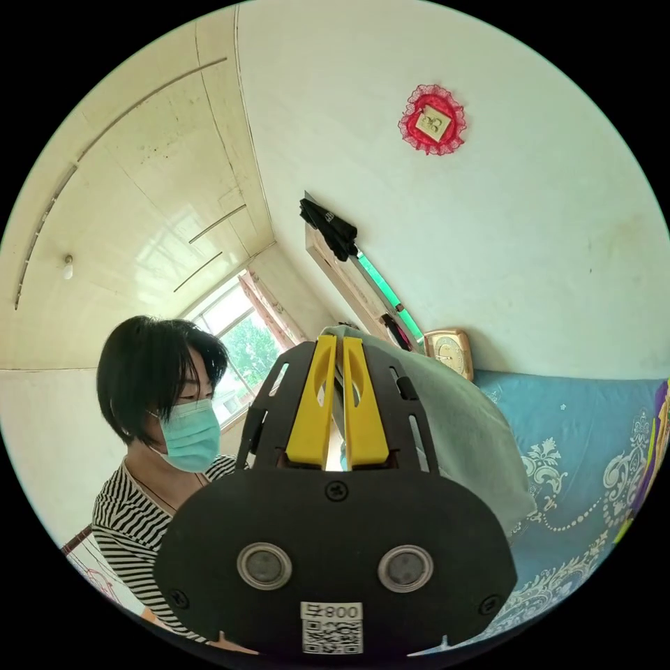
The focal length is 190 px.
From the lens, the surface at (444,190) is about 54.6 cm away.
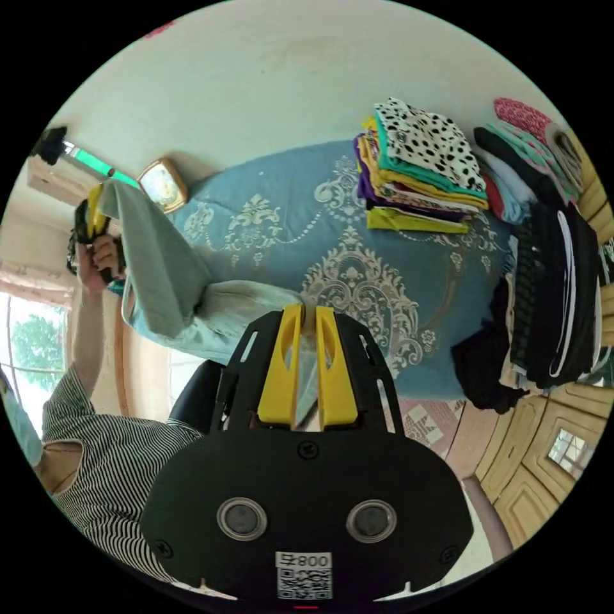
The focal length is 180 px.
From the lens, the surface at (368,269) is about 51.8 cm away.
